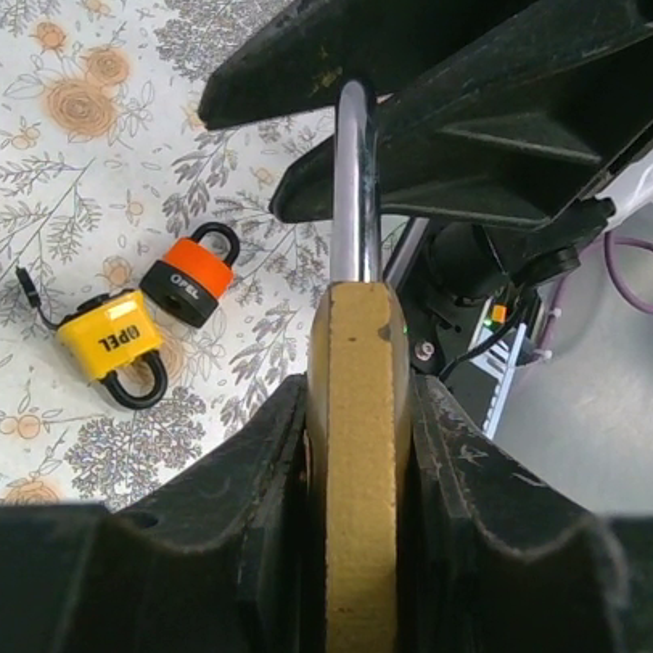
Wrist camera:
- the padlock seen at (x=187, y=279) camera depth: 41.7cm
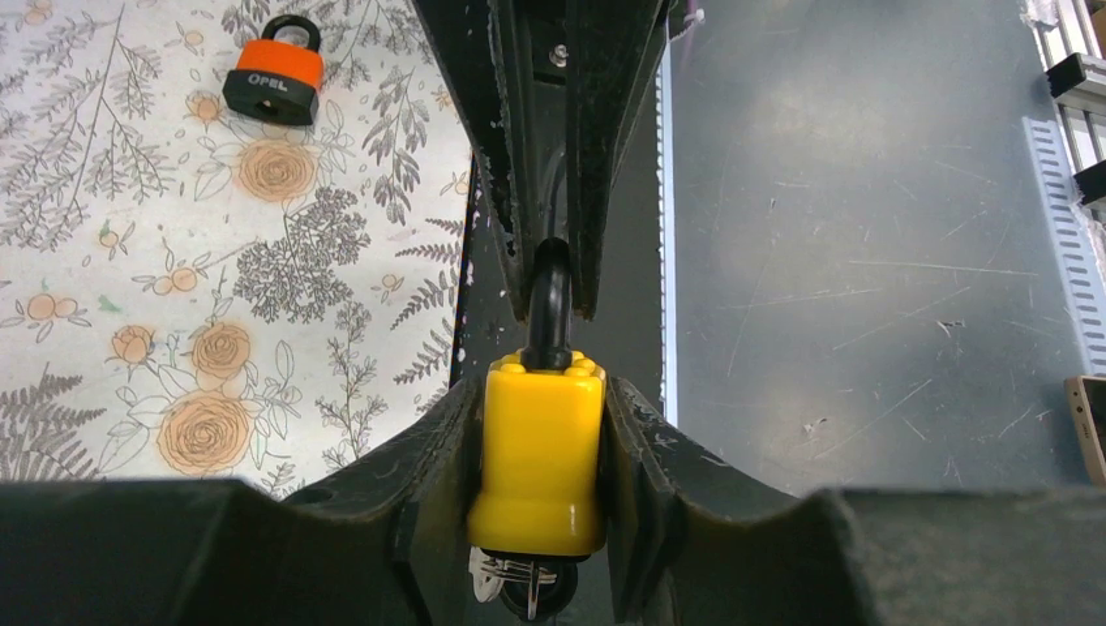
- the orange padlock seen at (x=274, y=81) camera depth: 30.4cm
